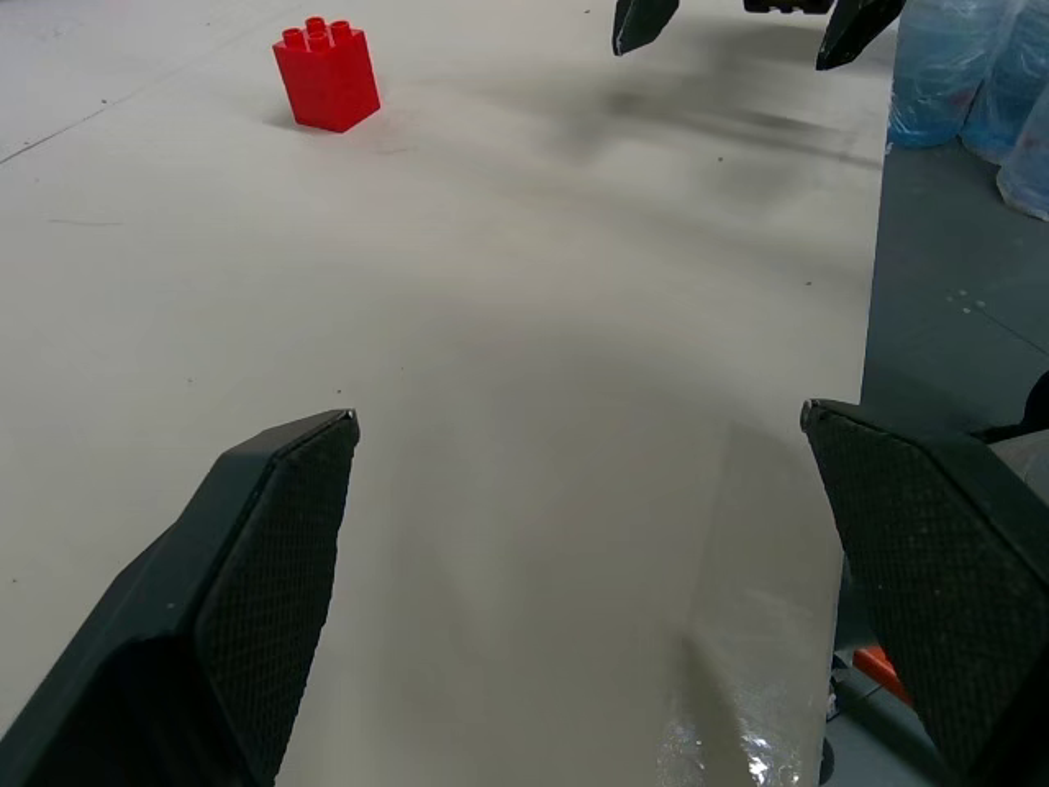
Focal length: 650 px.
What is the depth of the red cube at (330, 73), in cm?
31.0
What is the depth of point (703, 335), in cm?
20.3
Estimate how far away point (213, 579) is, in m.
0.060
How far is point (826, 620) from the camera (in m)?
0.140
